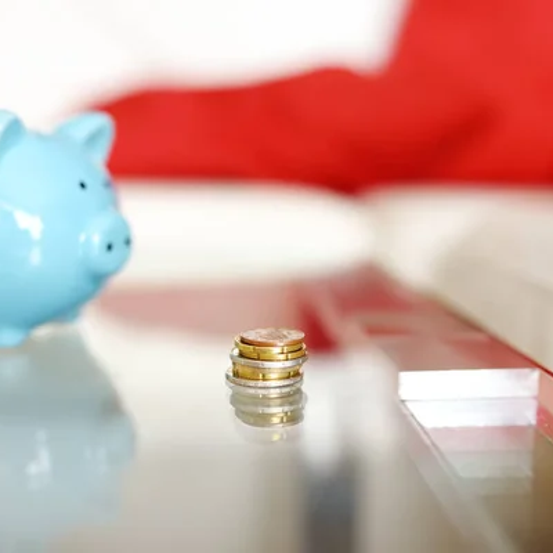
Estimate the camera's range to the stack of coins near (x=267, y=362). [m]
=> approx. 0.470 meters
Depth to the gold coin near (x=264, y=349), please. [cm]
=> approx. 47.2 centimeters
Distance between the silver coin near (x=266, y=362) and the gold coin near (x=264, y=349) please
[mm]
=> approx. 5 millimeters
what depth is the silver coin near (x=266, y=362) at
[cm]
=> approx. 47.0 centimeters
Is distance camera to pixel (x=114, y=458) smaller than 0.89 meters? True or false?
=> true
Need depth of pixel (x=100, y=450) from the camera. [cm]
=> approx. 42.4 centimeters
